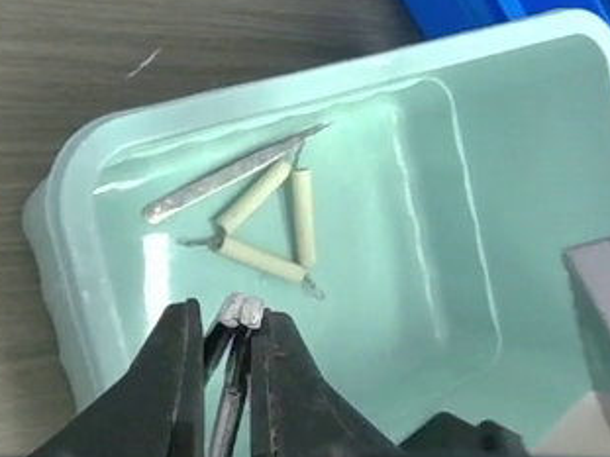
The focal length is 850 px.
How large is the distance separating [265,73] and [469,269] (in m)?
0.17

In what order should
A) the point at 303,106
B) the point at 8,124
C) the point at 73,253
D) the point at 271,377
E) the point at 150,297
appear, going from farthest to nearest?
the point at 150,297 > the point at 8,124 > the point at 303,106 > the point at 73,253 > the point at 271,377

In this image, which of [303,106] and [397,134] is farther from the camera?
[397,134]

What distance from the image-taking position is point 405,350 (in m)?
0.54

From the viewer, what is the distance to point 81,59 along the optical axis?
0.42 m

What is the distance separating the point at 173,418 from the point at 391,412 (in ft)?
1.40

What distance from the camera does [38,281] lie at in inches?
16.06

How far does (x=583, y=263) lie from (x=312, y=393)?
0.09 meters

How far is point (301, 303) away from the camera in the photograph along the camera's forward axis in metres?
0.49

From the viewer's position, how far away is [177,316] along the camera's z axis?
131 mm

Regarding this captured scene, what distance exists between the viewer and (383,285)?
20.61 inches

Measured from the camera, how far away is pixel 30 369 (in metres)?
0.41

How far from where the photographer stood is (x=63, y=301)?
0.38m

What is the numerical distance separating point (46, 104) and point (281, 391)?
0.34m

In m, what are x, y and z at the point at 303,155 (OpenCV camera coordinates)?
(-0.002, -0.042, 0.487)

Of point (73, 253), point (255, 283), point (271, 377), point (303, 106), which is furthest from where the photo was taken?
point (255, 283)

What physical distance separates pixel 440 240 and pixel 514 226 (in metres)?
0.06

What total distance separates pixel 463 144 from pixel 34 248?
0.25 metres

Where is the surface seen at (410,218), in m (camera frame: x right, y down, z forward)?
(0.065, -0.006, 0.533)

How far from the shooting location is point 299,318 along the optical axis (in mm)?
490

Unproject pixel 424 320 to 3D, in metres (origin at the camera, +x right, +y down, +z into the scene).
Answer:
(0.074, 0.058, 0.543)

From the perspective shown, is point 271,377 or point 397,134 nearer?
point 271,377

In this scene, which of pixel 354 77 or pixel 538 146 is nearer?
pixel 354 77
